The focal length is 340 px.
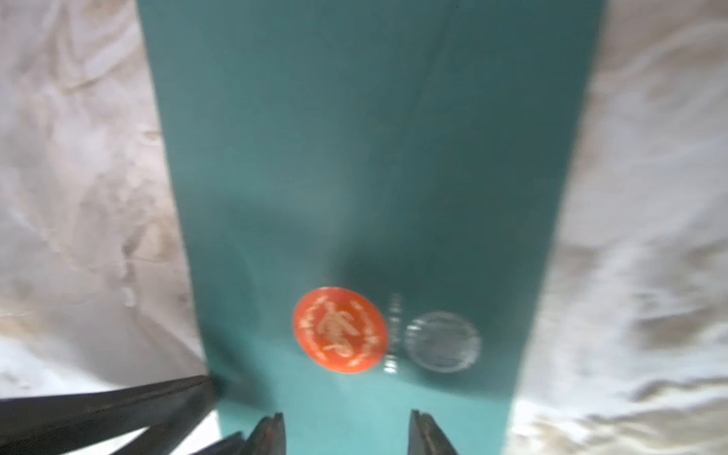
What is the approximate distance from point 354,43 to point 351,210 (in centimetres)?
3.8

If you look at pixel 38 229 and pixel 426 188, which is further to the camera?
pixel 38 229

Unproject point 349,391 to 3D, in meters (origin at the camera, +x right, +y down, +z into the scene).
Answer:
(-0.006, 0.054, 0.118)

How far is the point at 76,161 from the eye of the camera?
4.33 inches

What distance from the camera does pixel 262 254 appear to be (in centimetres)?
10.6

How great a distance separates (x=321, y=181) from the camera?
0.309 ft

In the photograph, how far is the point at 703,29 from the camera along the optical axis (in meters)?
0.068

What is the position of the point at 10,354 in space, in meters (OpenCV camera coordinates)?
(-0.176, 0.059, 0.159)

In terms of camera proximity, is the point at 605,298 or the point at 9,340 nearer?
the point at 605,298

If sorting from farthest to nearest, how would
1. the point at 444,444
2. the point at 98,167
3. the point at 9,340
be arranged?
the point at 9,340 → the point at 98,167 → the point at 444,444

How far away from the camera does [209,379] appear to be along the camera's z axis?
12.7 centimetres

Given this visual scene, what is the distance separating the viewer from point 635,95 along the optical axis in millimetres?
74

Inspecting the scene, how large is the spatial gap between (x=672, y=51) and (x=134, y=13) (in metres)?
0.124

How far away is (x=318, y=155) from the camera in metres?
0.092

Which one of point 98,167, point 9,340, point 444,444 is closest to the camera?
point 444,444

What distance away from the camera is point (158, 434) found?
0.381 ft

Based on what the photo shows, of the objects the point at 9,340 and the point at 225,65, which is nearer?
the point at 225,65

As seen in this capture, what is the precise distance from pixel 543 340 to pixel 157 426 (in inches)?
5.13

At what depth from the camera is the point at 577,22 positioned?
0.235 feet

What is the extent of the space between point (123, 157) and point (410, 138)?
90 mm

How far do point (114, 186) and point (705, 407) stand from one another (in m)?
0.182

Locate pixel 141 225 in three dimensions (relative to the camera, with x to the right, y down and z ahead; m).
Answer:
(-0.076, -0.001, 0.113)

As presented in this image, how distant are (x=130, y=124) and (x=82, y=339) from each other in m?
0.100
